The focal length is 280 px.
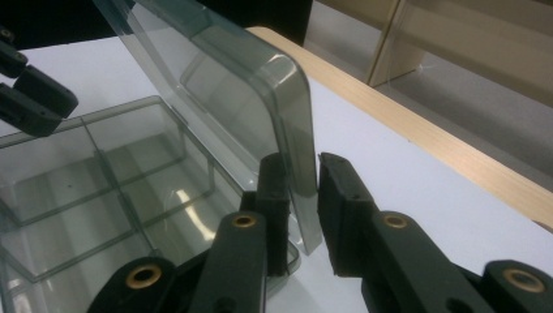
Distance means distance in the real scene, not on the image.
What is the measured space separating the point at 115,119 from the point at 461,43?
5.018ft

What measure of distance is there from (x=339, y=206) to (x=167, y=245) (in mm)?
163

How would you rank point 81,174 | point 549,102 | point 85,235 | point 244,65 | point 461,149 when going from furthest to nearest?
point 549,102 → point 461,149 → point 81,174 → point 85,235 → point 244,65

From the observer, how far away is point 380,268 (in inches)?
2.45

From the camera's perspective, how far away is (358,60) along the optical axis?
205.1cm

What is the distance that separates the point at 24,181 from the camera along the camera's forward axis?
8.77 inches

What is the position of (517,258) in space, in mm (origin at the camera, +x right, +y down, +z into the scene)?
(194, 82, 226)

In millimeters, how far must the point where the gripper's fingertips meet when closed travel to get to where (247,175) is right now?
114

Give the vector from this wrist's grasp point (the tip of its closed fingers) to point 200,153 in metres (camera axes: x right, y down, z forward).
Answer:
(-0.074, -0.009, 0.131)

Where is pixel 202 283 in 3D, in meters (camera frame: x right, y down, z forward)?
(-0.013, 0.023, 0.050)

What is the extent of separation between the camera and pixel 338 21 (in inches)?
86.05

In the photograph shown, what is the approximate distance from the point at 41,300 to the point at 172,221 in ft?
0.28

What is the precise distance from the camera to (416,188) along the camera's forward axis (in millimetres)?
270

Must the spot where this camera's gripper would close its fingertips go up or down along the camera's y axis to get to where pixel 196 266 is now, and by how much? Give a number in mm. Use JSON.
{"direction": "down", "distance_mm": 18}

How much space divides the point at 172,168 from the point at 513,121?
6.668 ft

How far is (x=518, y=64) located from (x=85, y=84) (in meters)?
1.51

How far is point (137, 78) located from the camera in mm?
348

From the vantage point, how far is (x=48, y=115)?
199mm

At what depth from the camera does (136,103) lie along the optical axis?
251 mm

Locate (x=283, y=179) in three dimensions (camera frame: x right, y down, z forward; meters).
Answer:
(0.002, 0.007, 0.089)

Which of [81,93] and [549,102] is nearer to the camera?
[81,93]

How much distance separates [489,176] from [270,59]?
35.9 cm

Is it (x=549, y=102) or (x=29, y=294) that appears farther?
(x=549, y=102)

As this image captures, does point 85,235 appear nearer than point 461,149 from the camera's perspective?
Yes

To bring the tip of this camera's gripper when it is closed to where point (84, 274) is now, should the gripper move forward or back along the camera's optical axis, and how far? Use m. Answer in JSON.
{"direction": "forward", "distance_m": 0.068}

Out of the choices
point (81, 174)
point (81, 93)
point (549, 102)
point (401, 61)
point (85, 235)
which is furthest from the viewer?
point (401, 61)

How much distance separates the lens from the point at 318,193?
3.96 inches
